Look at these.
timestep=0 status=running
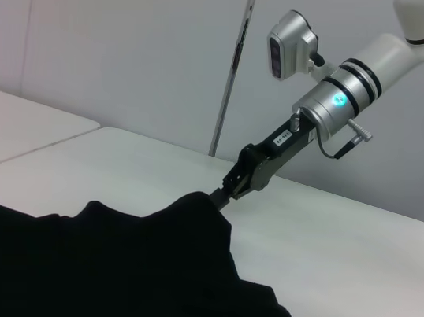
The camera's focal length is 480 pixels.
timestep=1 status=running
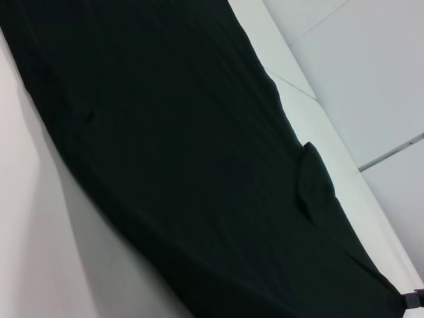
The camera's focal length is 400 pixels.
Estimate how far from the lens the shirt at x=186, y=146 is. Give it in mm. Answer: 376 millimetres
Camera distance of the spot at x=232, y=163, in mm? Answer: 433 millimetres
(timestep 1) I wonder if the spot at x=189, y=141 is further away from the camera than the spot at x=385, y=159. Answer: no
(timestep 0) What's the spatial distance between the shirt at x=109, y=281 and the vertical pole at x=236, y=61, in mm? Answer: 514 millimetres
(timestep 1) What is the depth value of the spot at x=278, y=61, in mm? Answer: 902 millimetres
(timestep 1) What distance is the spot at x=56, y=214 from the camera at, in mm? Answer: 227 millimetres
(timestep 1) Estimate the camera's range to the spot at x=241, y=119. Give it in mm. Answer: 516 millimetres
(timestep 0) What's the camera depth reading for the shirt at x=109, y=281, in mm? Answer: 389 millimetres
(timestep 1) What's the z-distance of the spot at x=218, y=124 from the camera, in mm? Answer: 457 millimetres
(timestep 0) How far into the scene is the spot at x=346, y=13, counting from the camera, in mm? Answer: 765 millimetres
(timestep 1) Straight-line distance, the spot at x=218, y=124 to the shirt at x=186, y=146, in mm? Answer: 92 millimetres
